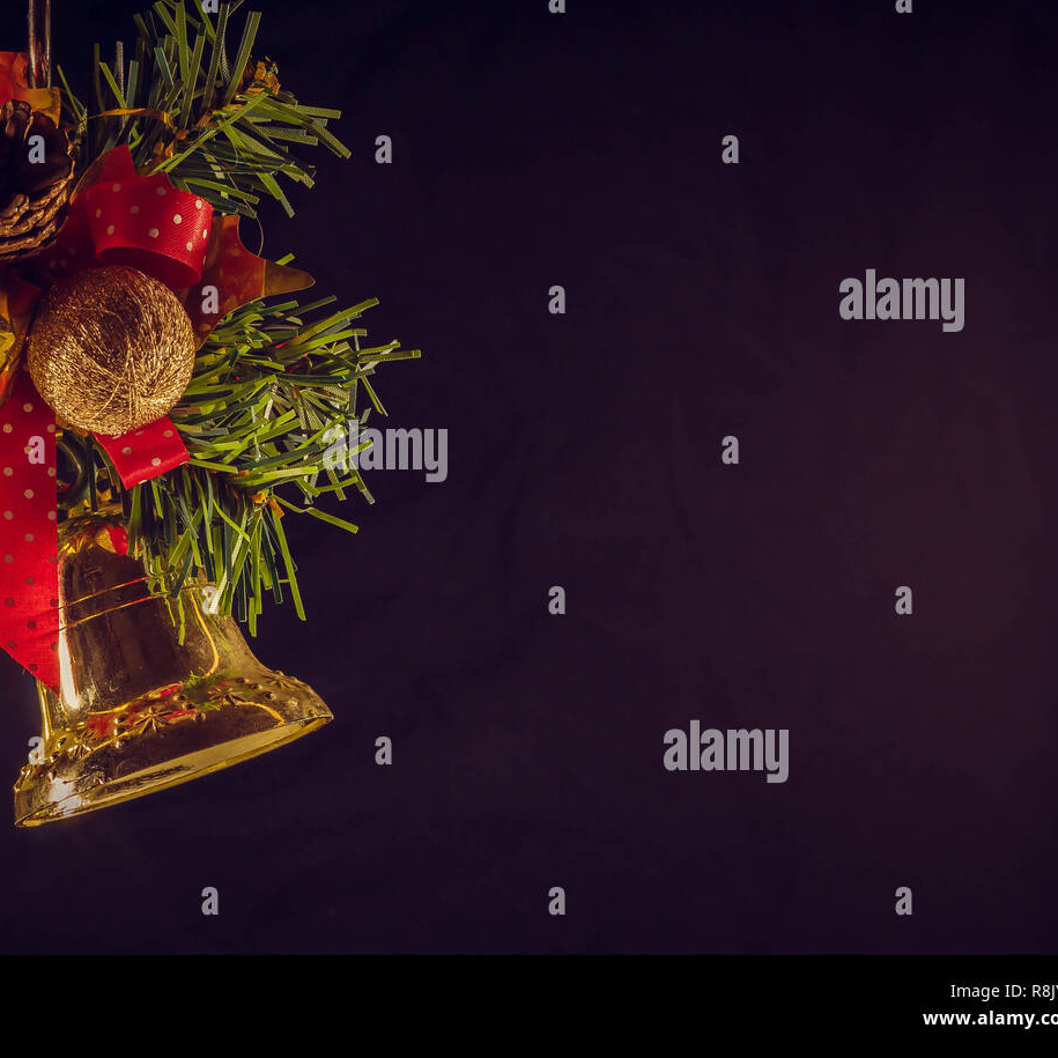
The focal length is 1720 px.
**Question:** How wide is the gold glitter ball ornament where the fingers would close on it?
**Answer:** 33 mm

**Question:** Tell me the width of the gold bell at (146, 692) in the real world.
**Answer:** 59 mm

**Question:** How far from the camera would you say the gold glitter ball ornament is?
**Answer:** 336 mm

